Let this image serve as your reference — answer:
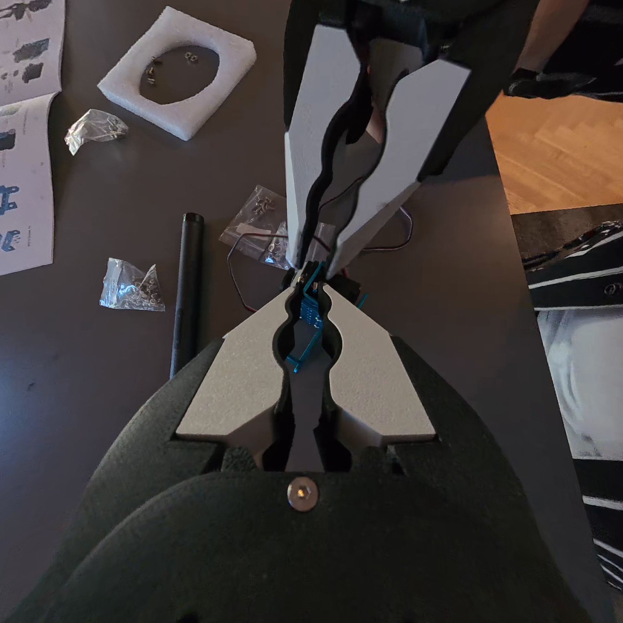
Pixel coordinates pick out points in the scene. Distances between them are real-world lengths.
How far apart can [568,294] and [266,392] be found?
26.0cm

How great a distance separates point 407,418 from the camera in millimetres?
68

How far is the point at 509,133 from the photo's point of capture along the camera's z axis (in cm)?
136.7

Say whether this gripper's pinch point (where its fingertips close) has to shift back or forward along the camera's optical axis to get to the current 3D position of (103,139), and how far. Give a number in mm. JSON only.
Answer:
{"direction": "forward", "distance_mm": 97}

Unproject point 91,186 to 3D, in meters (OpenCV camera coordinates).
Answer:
(-0.213, -0.121, 0.253)

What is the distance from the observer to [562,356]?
0.652 feet

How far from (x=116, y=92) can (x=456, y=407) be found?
383mm

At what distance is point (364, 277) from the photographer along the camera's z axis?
205 mm

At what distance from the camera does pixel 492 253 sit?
198 millimetres

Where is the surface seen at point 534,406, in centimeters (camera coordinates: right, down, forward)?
(14.7, 6.2, 17.2)

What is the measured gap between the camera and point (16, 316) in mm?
229

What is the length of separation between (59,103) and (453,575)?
0.466m

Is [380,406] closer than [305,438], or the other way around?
[380,406]

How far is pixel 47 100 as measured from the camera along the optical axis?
0.893 feet

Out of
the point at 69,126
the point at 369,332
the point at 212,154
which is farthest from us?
the point at 69,126

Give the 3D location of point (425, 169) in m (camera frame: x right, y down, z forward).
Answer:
(0.049, -0.061, 0.113)

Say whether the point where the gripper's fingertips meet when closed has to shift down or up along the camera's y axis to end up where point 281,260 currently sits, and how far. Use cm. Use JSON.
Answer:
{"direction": "up", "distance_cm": 2.7}

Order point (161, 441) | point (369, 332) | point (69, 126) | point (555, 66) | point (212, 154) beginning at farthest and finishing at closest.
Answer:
1. point (69, 126)
2. point (212, 154)
3. point (555, 66)
4. point (369, 332)
5. point (161, 441)

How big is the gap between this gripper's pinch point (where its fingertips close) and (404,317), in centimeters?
8.3

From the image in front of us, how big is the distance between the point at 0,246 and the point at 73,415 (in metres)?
0.184

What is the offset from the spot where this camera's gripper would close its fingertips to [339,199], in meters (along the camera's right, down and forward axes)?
(0.025, -0.081, 0.070)

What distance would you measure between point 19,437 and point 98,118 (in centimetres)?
28.8

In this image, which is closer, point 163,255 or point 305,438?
point 305,438

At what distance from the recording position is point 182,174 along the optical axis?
245 millimetres

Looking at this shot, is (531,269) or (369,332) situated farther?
(531,269)

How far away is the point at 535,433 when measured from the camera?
169mm
